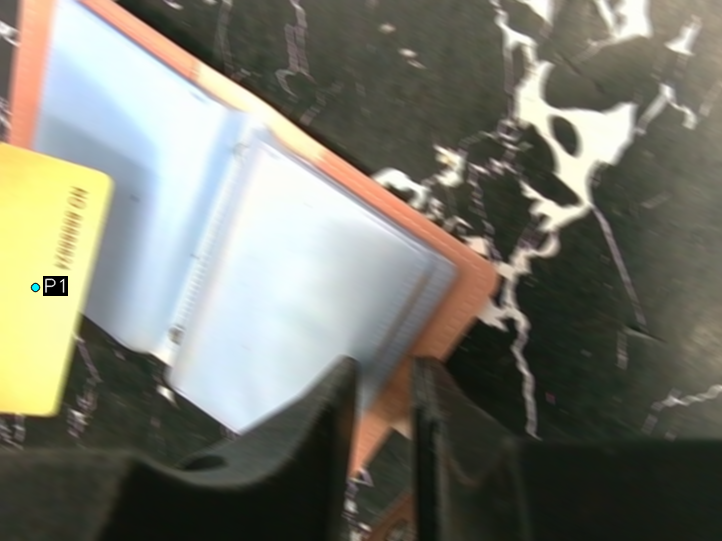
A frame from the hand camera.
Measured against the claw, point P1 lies left.
